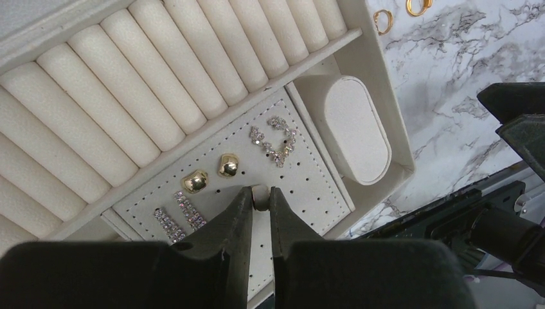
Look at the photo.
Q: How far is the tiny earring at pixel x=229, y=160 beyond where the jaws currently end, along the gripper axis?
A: 0.8 centimetres.
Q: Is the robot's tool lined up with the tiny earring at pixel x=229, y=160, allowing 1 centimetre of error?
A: No.
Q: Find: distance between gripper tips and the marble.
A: 28.0 centimetres.
